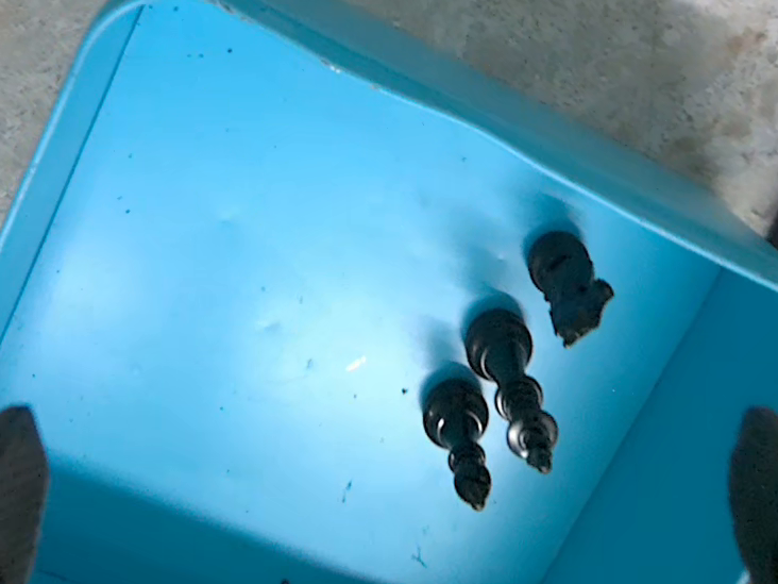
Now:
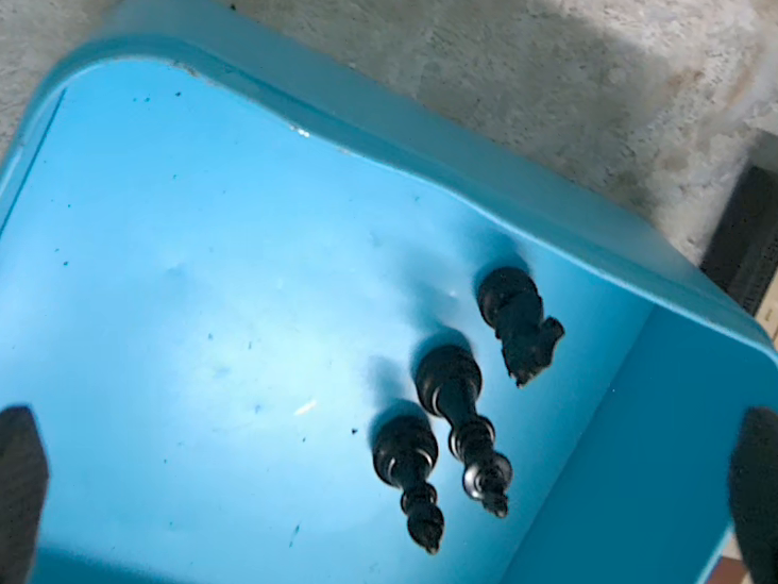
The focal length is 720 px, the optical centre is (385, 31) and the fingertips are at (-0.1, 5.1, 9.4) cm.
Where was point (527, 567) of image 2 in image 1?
[585, 539]
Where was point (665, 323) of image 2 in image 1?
[729, 288]
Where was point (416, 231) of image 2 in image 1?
[464, 192]
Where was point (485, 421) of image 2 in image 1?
[531, 381]
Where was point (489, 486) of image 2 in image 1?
[534, 443]
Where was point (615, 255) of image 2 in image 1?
[672, 214]
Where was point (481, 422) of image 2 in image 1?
[528, 382]
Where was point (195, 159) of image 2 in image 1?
[245, 109]
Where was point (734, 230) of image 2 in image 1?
out of view
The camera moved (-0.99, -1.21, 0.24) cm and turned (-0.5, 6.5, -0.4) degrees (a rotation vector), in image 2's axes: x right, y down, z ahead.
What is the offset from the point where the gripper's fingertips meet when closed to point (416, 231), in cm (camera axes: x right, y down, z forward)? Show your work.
Match in image 1: (464, 192)
Lens distortion: small
With the camera's turn undone = (464, 192) rotated by (0.5, -6.5, 0.4) degrees = (381, 185)
Shift in y = 185 - 231 = -46 px
Pixels from centre = 185 - 31 = 154 px
Depth = (focal length · move down - pixels from centre · move ahead) / shift = (720 · (-1.21) - 154 · 0.24) / (-46) = (-871.2 - 36.96) / (-46) = -908.16 / (-46) = 19.7 cm
Right of the camera ≈ 0.8 cm
Down from the camera ≈ 5.1 cm
From the fingertips = (right, down, depth) - fingertips = (0.8, 5.1, 19.7) - (-0.1, 5.1, 9.4) = (0.9, 0.0, 10.3) cm
Between the fingers? no
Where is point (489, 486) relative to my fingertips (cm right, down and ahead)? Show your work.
Match in image 1: (534, 443)
Lens distortion: small
With the camera's turn undone = (534, 443) rotated by (0.5, -6.5, 0.4) degrees = (447, 429)
Shift in y = 429 - 486 = -57 px
Pixels from centre = 429 - 31 = 398 px
Depth = (focal length · move down - pixels from centre · move ahead) / shift = (720 · (-1.21) - 398 · 0.24) / (-57) = (-871.2 - 95.52) / (-57) = -966.72 / (-57) = 17.0 cm
Right of the camera ≈ 2.4 cm
Down from the camera ≈ 10.1 cm
From the fingertips = (right, down, depth) - fingertips = (2.4, 10.1, 17.0) - (-0.1, 5.1, 9.4) = (2.5, 5.0, 7.6) cm
Between the fingers? no
